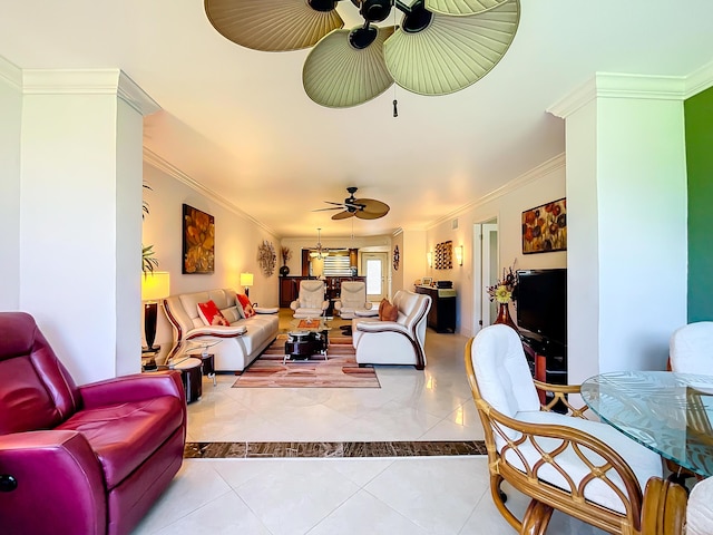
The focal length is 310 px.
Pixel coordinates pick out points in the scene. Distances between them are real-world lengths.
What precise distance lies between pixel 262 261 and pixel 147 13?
22.2 ft

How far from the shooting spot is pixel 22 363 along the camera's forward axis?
5.23 ft

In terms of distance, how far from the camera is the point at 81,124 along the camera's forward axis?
207 cm

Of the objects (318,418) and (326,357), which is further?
(326,357)

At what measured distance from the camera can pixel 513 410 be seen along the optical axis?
1492mm

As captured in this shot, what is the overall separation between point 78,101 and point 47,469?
217cm

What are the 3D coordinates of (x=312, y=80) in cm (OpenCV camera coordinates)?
(-18, -75, 126)

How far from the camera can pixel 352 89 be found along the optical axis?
1.29m

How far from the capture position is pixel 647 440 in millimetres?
1016

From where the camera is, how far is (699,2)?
146cm

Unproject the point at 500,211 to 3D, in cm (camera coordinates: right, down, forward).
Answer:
(218, -85, 475)

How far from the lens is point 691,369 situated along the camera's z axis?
1625 millimetres

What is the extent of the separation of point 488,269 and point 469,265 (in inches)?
13.4

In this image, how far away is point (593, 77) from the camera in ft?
6.63

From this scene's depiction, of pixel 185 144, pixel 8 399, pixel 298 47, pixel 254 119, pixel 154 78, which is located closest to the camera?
pixel 298 47

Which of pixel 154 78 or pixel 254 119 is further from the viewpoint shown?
pixel 254 119

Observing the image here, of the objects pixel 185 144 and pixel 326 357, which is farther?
pixel 326 357

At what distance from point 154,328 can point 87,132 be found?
1800 mm

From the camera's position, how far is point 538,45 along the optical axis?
67.4 inches

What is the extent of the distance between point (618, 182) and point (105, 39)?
3.18 meters

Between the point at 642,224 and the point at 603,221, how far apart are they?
0.27 metres

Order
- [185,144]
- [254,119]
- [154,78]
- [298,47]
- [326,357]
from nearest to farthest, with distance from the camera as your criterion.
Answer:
[298,47]
[154,78]
[254,119]
[185,144]
[326,357]

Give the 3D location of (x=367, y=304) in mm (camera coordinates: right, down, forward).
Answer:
(235, 828, 6969)
